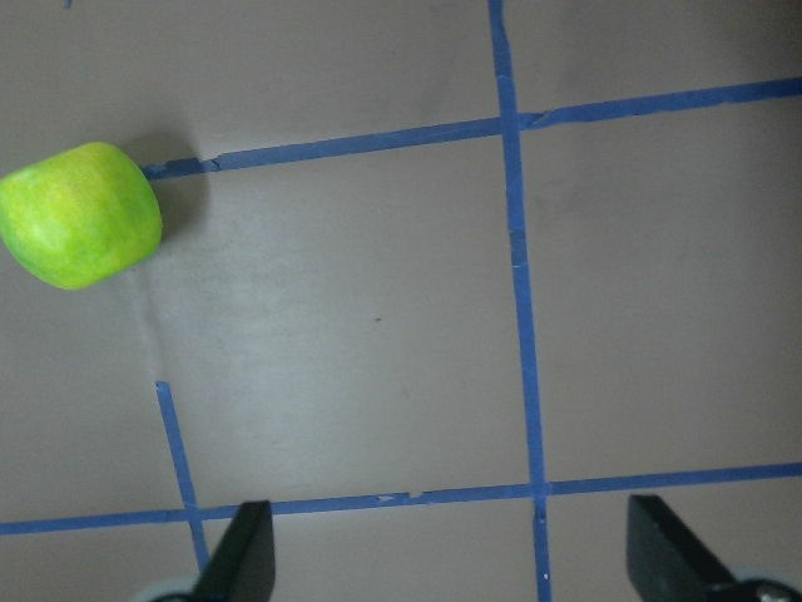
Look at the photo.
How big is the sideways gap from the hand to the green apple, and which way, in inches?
left: 7.0
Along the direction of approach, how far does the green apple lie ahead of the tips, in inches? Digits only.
5.9
